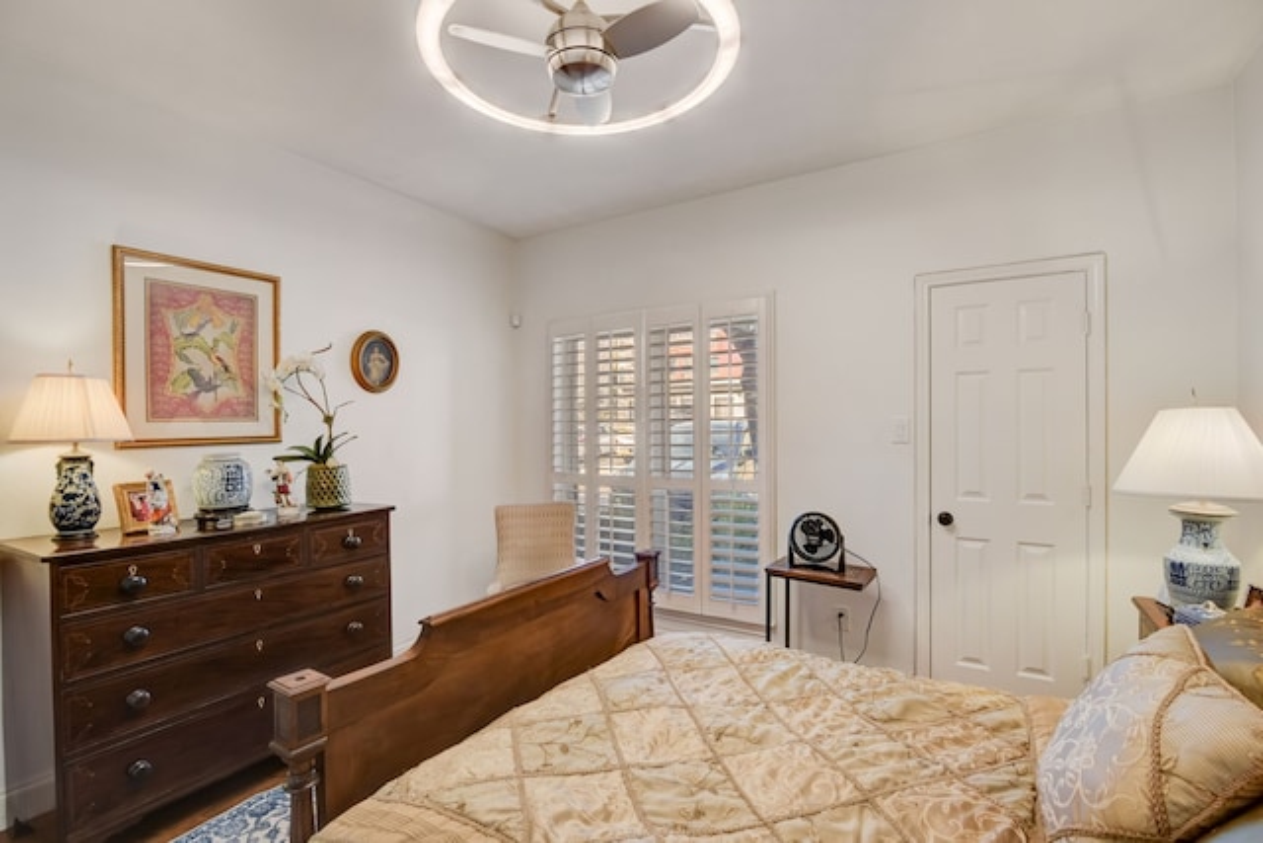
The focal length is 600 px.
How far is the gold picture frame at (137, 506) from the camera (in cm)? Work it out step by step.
Edges: (116, 511), (177, 501)
True span ~ 21.7 cm
Span in pixels = sqrt((177 - 116)**2 + (511 - 501)**2) = 62 px
Depth = focal length * true span / span in pixels = 600 * 21.7 / 62 = 210.0 cm
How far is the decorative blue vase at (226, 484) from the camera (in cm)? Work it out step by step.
Edges: (193, 485), (253, 485)
True span ~ 23.7 cm
Span in pixels = 253 - 193 = 60 px
Depth = focal length * true span / span in pixels = 600 * 23.7 / 60 = 237.0 cm
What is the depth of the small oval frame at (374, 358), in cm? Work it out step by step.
Edges: (373, 330), (373, 394)
True span ~ 35.2 cm
Span in pixels = 394 - 330 = 64 px
Depth = focal length * true span / span in pixels = 600 * 35.2 / 64 = 330.0 cm
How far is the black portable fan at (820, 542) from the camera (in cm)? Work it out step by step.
Edges: (817, 511), (817, 570)
True span ~ 29.3 cm
Span in pixels = 570 - 511 = 59 px
Depth = focal length * true span / span in pixels = 600 * 29.3 / 59 = 298.0 cm
